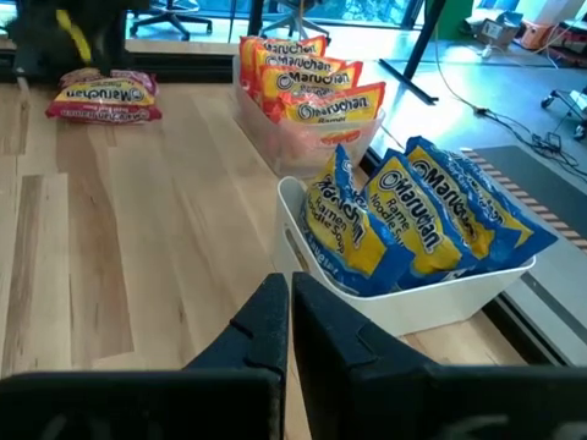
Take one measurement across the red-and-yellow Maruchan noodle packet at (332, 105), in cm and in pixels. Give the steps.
Actual span ≈ 13.1 cm
Opposite edges: (271, 113), (382, 100)
Apparent span = √((382 - 271)² + (113 - 100)²) = 112 px
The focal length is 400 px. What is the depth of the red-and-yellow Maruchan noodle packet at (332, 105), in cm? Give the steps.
Distance = focal length × actual span / apparent span = 400 × 13.1 / 112 = 46.8 cm
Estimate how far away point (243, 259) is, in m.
0.38
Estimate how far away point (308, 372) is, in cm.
8.5
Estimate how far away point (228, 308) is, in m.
0.34
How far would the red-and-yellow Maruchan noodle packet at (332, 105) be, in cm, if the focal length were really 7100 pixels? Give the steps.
Distance = focal length × actual span / apparent span = 7100 × 13.1 / 112 = 830.4 cm
